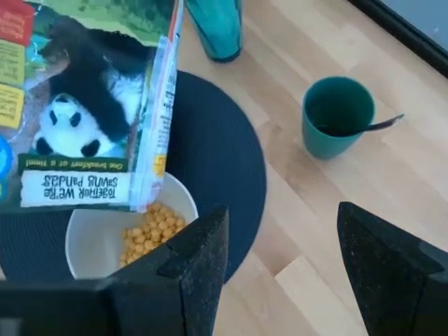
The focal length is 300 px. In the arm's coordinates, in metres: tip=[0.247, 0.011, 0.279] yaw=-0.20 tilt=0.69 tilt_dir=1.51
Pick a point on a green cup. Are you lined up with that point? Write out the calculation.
Green cup: at (338, 114)
Spot straight below the gripper: (288, 253)
Error right in the picture ≈ 0.072 m
Error up in the picture ≈ 0.175 m
Picture right, in the arm's axes = (cos(yaw), sin(yaw)) = (cos(-0.20), sin(-0.20)) = (0.980, -0.199)
Picture up, in the arm's axes = (-sin(yaw), cos(yaw)) = (0.199, 0.980)
Move = error right * picture right + error up * picture up = 0.072 * (0.980, -0.199) + 0.175 * (0.199, 0.980) = (0.105, 0.157) m
Goal = tip + move = (0.247, 0.011) + (0.105, 0.157) = (0.352, 0.168) m
Length of the move = sqrt(0.105^2 + 0.157^2) = 0.189 m
Lined up (within 0.02 m)? 0.189 >= 0.02, so no
